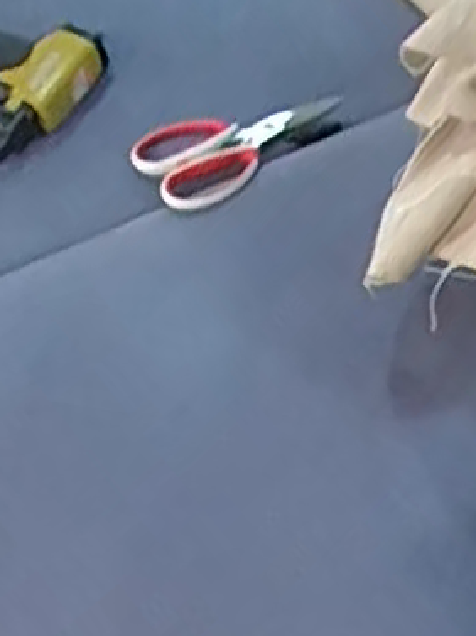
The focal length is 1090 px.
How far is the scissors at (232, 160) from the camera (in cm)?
90.4
